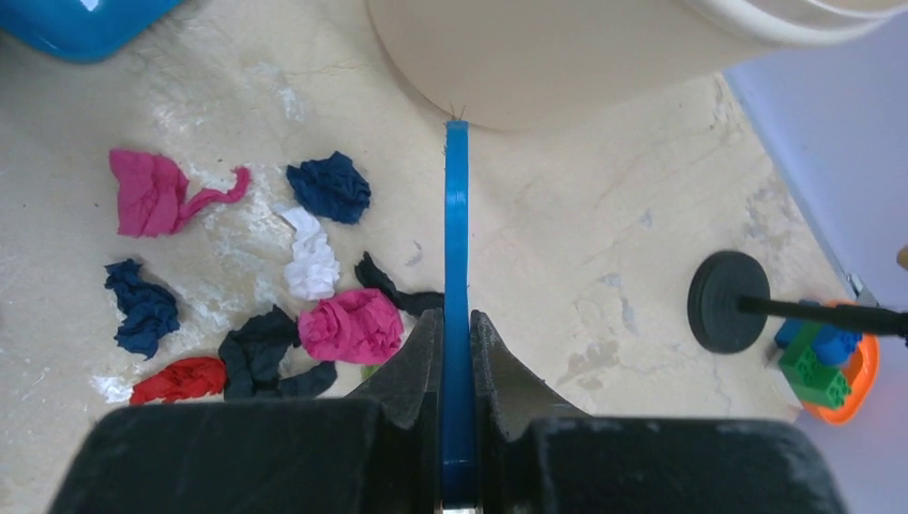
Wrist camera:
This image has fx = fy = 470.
From the image, the width of the pink scrap at (351,329) is estimated at 68 mm.
